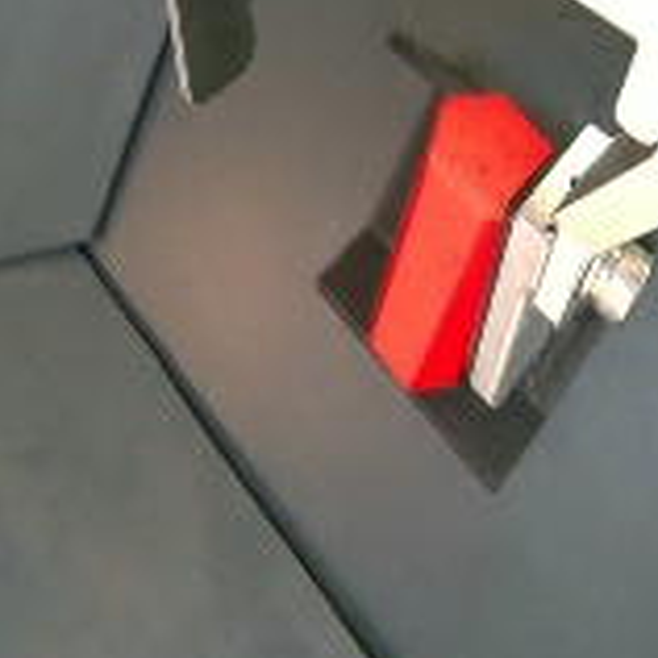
The camera is separated from the point at (x=14, y=418) by 16.6 in.
Looking at the point at (x=576, y=347) and the point at (x=110, y=301), the one further back is the point at (x=110, y=301).
From the point at (x=39, y=22) to the point at (x=14, y=418) it is 7.5 in.
Measured from the camera, the point at (x=39, y=22) is 15.7 in away.
Along the camera's viewing axis, the point at (x=443, y=447) is 13.9 in out.
The point at (x=35, y=435) has a depth from the camera of 16.5 in.
The point at (x=568, y=597) sits 12.9 in from the camera.
